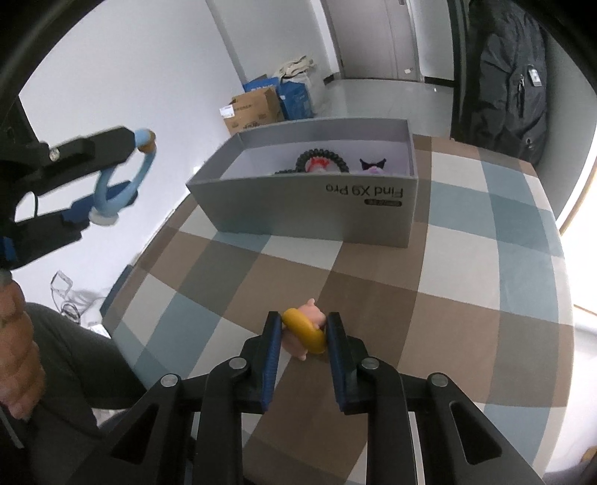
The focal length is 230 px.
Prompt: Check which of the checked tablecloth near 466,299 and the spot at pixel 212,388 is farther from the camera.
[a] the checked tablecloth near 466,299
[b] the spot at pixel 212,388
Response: a

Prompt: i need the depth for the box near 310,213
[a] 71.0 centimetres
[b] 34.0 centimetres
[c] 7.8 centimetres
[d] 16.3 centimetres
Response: d

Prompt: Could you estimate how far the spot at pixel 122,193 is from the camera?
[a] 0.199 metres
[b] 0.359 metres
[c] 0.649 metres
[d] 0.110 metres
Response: d

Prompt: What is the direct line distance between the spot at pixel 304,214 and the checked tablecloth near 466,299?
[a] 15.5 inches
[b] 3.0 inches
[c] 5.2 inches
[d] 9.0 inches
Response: c

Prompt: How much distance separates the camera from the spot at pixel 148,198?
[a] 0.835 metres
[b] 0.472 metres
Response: a

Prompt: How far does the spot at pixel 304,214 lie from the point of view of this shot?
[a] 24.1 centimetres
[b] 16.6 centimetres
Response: b

